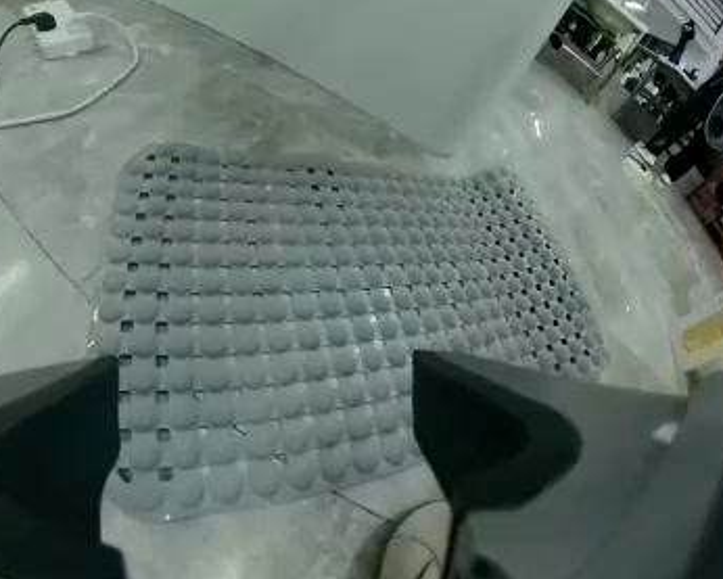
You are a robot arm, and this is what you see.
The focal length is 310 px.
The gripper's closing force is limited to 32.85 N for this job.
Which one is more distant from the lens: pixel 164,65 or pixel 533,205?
pixel 533,205

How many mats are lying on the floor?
One mat

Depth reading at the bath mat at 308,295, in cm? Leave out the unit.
30.9

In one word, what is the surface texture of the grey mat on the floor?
Bumpy

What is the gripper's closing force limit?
32.85 N

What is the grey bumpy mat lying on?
The mat is lying on the floor.

